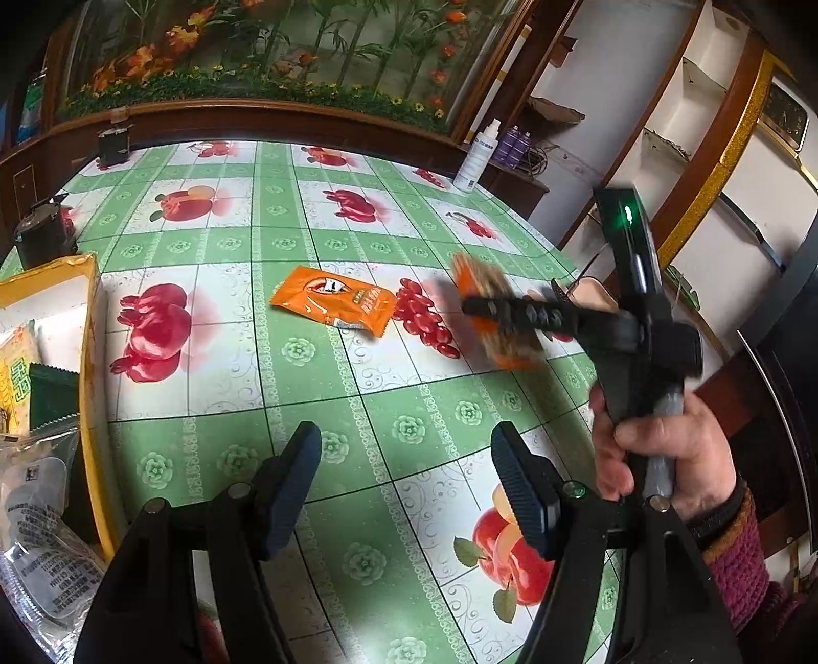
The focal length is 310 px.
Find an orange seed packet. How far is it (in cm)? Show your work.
Pixel: (336, 301)
Edges: (282, 284), (391, 317)
Apparent size = √((391 - 282)² + (317 - 284)²) = 114 px
True size ≈ 8.7 cm
Depth = focal length × true size / apparent size = 310 × 8.7 / 114 = 23.7 cm
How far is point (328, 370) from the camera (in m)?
0.201
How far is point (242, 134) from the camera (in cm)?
83.0
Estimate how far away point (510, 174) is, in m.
1.311
